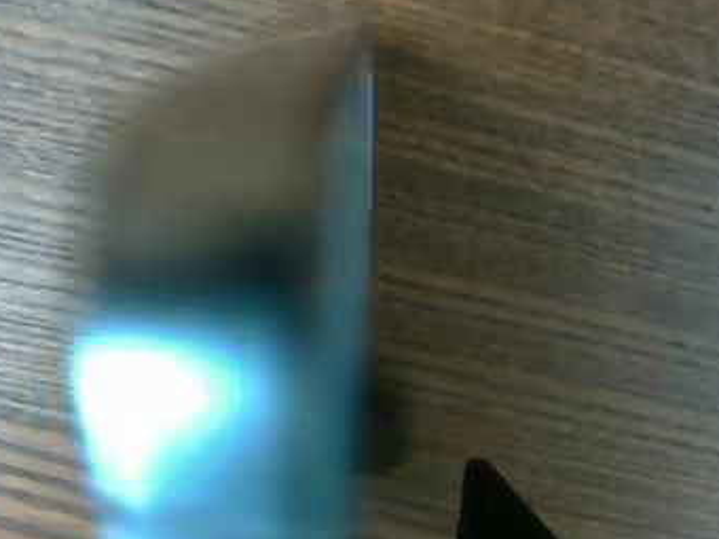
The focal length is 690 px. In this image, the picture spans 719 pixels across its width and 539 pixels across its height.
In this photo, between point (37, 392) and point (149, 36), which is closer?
point (149, 36)

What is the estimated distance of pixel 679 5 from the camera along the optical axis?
0.082 metres

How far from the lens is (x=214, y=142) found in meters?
0.086

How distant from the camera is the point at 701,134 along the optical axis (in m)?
0.088

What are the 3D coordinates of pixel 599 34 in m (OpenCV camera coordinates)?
(0.030, -0.029, 0.084)

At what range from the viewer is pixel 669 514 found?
0.366 feet

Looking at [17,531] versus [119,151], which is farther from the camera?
[17,531]

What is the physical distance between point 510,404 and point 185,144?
2.38 inches

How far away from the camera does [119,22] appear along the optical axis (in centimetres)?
8.6

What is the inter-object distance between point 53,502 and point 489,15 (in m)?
0.102

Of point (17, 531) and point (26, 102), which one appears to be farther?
point (17, 531)

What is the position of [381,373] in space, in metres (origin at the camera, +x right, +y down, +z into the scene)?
(0.003, 0.015, 0.103)

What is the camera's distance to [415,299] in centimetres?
9.8

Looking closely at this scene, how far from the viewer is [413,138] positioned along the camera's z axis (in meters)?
0.089

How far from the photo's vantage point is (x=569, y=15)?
8.3cm

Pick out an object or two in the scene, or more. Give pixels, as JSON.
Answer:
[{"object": "phone", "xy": [233, 337]}]

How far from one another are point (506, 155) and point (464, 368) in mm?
33

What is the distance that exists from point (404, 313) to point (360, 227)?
0.016m
